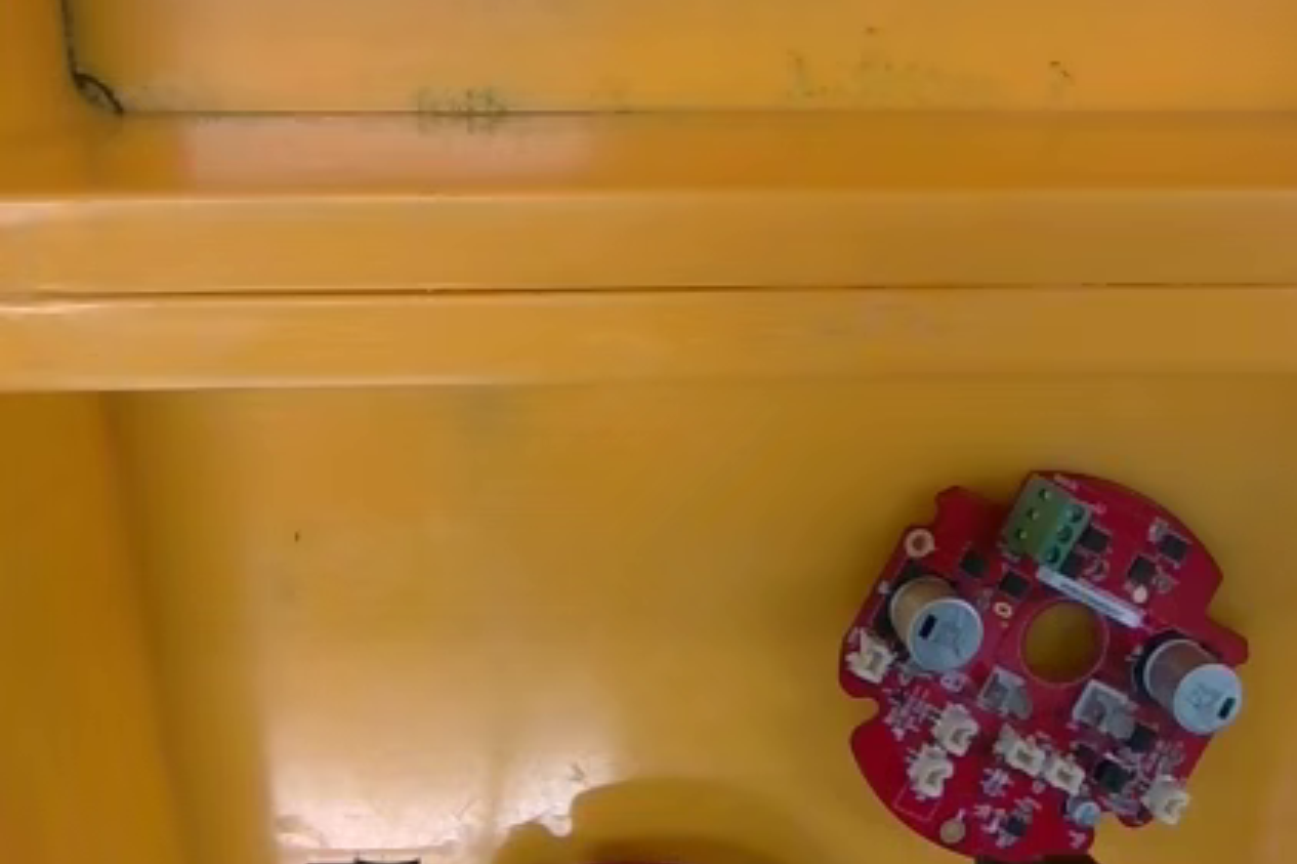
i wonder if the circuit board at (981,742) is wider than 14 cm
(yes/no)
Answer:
No
